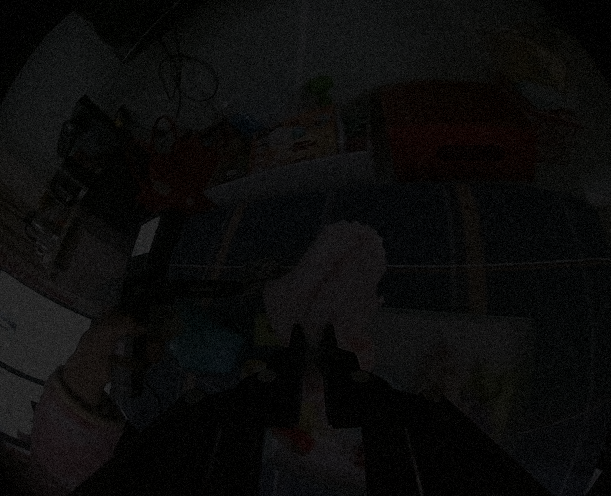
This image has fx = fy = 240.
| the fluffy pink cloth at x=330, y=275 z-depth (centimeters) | 14 |
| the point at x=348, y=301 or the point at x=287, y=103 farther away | point at x=287, y=103 |
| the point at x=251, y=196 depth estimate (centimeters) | 52 |
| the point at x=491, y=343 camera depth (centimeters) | 21 |
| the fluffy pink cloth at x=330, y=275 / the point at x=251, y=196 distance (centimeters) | 44 |
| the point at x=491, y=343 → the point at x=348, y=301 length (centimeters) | 21 |
